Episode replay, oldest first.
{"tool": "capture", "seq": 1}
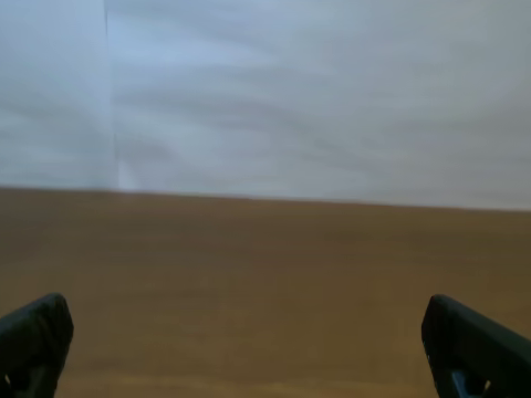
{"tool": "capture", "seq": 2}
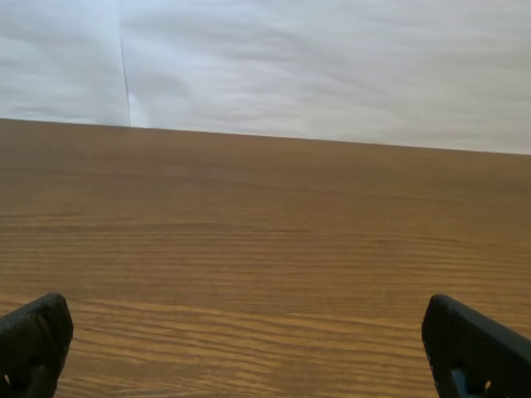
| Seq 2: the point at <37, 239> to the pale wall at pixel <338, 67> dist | 46.8 centimetres |
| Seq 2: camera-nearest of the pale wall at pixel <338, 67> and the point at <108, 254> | the point at <108, 254> |
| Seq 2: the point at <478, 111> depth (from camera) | 59.7 centimetres |
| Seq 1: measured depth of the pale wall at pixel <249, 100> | 57.9 centimetres |
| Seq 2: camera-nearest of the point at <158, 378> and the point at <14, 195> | the point at <158, 378> |
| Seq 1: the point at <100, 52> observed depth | 54.3 centimetres |
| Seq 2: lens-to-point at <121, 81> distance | 57.8 centimetres |
